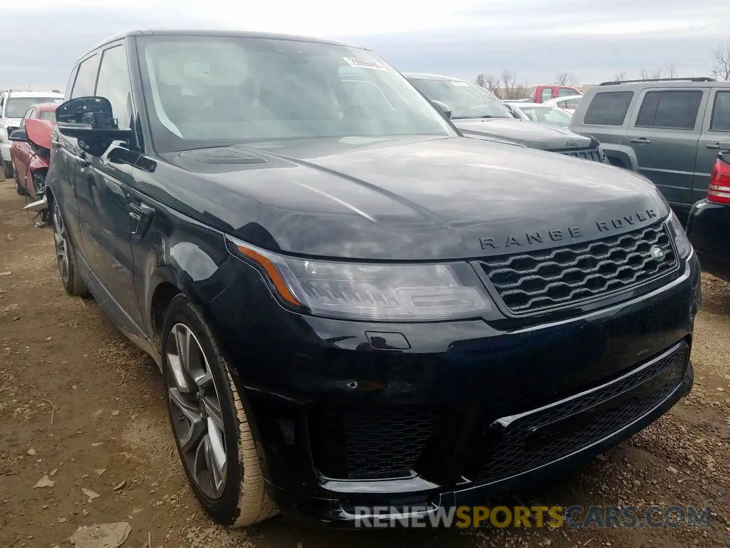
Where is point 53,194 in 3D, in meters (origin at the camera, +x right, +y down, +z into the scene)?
(-2.29, -0.58, 4.45)

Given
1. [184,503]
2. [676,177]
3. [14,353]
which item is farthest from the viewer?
[676,177]

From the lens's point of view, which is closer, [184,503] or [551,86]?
[184,503]

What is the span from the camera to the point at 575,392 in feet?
5.65

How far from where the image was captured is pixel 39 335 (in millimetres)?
3990

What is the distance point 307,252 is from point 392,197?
14.3 inches

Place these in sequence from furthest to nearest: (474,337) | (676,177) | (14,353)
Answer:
(676,177) → (14,353) → (474,337)

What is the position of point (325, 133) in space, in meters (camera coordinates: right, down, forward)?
(-0.18, -0.66, 2.82)

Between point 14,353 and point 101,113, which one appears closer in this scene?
point 101,113

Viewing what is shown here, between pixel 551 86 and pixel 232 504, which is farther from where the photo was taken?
pixel 551 86

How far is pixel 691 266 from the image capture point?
7.09 feet

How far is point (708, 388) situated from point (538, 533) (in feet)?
5.29

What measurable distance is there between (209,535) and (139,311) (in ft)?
3.19

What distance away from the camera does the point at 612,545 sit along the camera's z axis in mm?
2033

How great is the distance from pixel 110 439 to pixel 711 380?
3.06 m

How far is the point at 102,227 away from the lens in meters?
2.94

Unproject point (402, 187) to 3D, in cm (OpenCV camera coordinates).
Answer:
(12, -28, 193)

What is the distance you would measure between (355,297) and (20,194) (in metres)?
11.4

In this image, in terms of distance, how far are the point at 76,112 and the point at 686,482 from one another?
3.09 metres

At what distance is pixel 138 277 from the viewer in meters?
2.41

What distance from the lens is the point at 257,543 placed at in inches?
81.2

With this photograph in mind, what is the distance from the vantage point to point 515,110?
26.1 feet

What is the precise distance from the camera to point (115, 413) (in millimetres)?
2982
